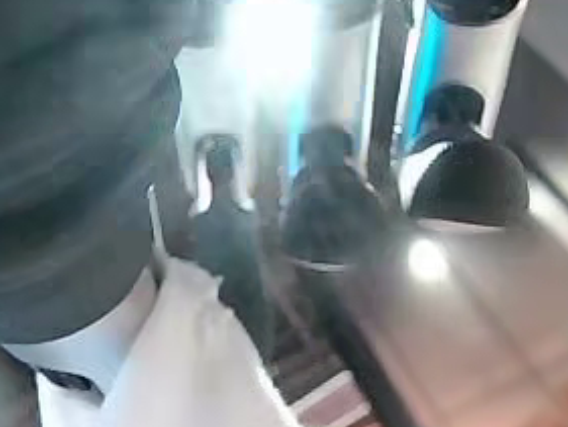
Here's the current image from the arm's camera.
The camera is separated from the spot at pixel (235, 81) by 16.2 centimetres.
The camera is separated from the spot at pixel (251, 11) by 13.5 centimetres.
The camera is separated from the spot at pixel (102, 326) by 11.8 centimetres.
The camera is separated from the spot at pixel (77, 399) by 15.6 centimetres.
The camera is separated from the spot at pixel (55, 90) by 7.7 centimetres.
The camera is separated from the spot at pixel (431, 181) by 15.7 centimetres.
